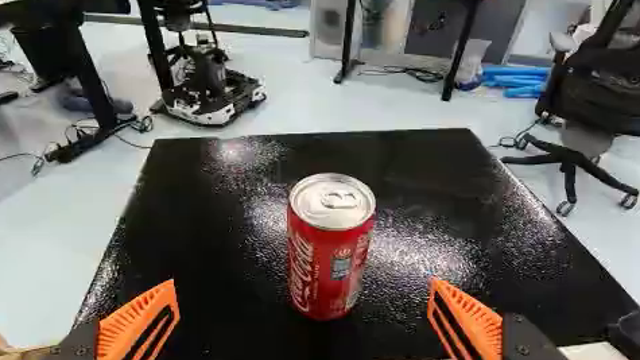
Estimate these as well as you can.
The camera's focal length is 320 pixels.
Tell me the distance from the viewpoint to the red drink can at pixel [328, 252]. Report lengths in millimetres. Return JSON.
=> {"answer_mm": 204}
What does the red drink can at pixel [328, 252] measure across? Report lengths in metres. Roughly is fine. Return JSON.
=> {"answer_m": 0.05}
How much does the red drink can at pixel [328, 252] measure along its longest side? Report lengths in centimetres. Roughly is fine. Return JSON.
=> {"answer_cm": 11}
